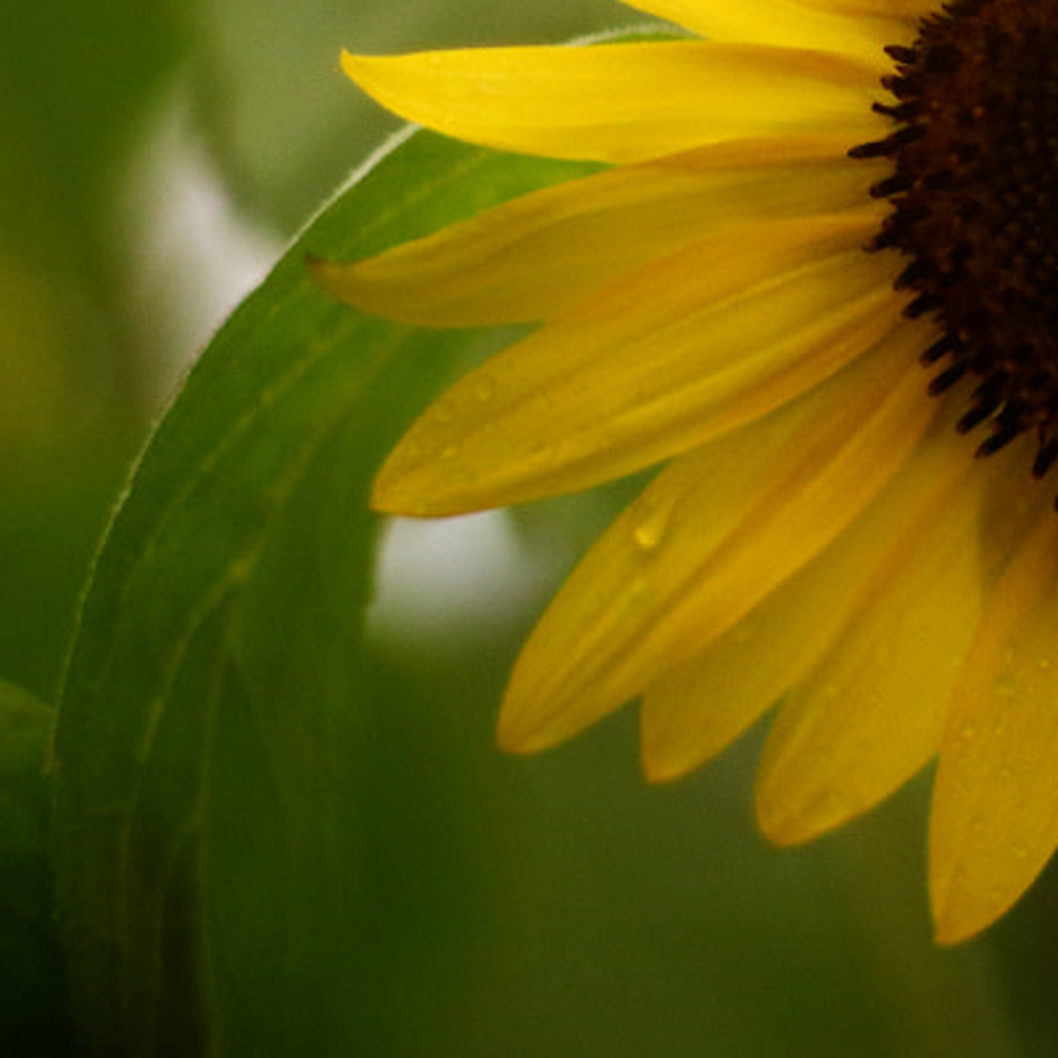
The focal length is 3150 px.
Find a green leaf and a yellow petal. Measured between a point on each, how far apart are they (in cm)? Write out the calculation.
Green leaf: pixel (244, 695), depth ≈ 29.4 cm
Yellow petal: pixel (587, 238), depth ≈ 27.7 cm
Gap across the image ≈ 5.4 cm
Depth gap = 29.4 − 27.7 = 1.7 cm
Total distance = √(gap across the image² + depth gap²) = √(5.4² + 1.7²) = 5.7 cm
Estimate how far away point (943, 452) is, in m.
0.302
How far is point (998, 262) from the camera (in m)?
0.300
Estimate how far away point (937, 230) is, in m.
0.298
